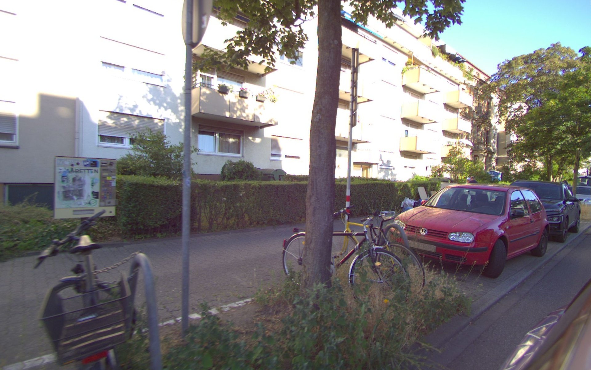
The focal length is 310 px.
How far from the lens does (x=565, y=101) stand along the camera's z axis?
46.6 ft

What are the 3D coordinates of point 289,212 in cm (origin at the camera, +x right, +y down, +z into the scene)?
(-5, 79, 823)

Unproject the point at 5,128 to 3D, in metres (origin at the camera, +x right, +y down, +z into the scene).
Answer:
(-9.42, -1.68, 10.04)

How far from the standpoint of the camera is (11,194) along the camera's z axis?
10.3 m

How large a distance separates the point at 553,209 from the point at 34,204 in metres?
12.4

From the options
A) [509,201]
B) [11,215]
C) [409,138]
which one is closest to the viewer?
[509,201]

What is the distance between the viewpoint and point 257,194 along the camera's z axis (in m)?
7.46

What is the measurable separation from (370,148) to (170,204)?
63.4ft

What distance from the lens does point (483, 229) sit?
4.66 metres

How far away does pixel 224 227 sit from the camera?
7.24 meters

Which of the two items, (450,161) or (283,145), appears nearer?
(283,145)

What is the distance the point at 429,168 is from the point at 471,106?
11952 millimetres

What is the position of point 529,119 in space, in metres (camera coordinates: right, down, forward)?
(11.75, -2.96, 15.10)

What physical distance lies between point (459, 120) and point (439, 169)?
26.3 ft

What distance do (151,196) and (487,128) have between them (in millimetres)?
44982

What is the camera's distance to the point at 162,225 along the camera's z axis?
652cm

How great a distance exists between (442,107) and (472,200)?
28.1 metres

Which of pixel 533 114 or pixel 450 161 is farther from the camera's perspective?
pixel 450 161

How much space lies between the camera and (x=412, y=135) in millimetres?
27929

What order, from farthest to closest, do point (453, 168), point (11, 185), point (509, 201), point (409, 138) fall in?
1. point (409, 138)
2. point (453, 168)
3. point (11, 185)
4. point (509, 201)

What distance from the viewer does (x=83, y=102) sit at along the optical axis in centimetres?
1133

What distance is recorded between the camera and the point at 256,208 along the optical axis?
7467mm

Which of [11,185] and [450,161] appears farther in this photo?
[450,161]
